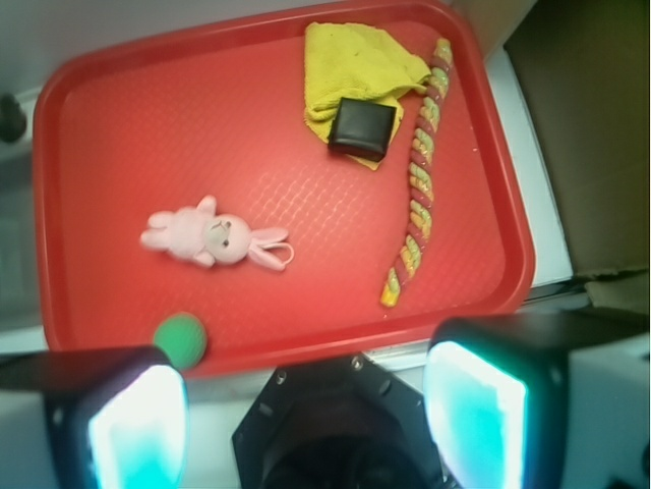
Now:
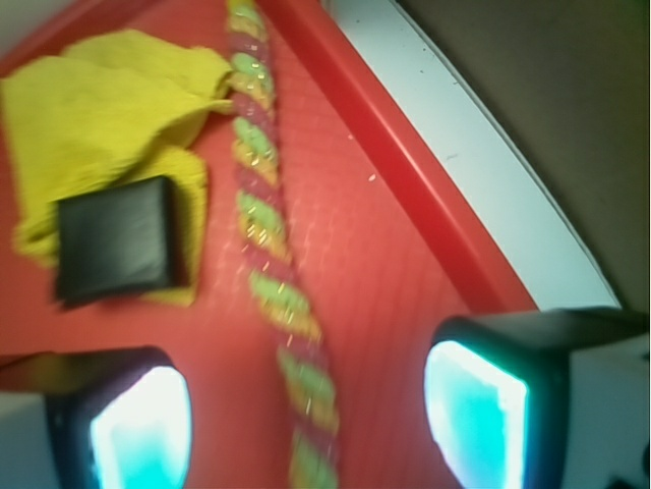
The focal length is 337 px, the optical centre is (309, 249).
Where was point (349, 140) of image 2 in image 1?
[470, 129]
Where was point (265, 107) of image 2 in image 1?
[442, 98]
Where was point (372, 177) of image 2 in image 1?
[475, 149]
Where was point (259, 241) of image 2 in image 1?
[423, 152]
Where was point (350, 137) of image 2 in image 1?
[471, 128]
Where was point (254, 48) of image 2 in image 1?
[447, 69]
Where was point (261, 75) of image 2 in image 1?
[446, 83]
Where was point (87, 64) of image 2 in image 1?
[363, 39]
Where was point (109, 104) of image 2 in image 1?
[372, 64]
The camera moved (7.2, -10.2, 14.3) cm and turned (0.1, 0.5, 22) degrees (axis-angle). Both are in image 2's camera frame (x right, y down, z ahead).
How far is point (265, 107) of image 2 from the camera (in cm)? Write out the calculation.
Same point in image 1: (442, 98)
Lens distortion: small
Corrected for the turn = (442, 98) rotated by (-0.1, -0.5, -22) degrees = (373, 61)
Shift in x = 373 − 265 = 108 px
Pixels from centre = 373 − 309 = 64 px
Depth = (focal length × move right − pixels from centre × move ahead) ÷ shift = (337 × 7.2 − 64 × 14.3) ÷ 108 = (2426.4 − 915.2) ÷ 108 = 1511.2 ÷ 108 = 14.0 cm
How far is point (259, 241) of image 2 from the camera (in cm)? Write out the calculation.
Same point in image 1: (423, 152)
Lens distortion: small
Corrected for the turn = (423, 152) rotated by (-0.1, -0.5, -22) degrees = (375, 118)
Shift in y = 118 − 241 = -123 px
Pixels from centre = 118 − 249 = -131 px
Depth = (focal length × move down − pixels from centre × move ahead) ÷ shift = (337 × (-10.2) − (-131) × 14.3) ÷ (-123) = (-3437.4 − (-1873.3)) ÷ (-123) = -1564.1 ÷ (-123) = 12.7 cm
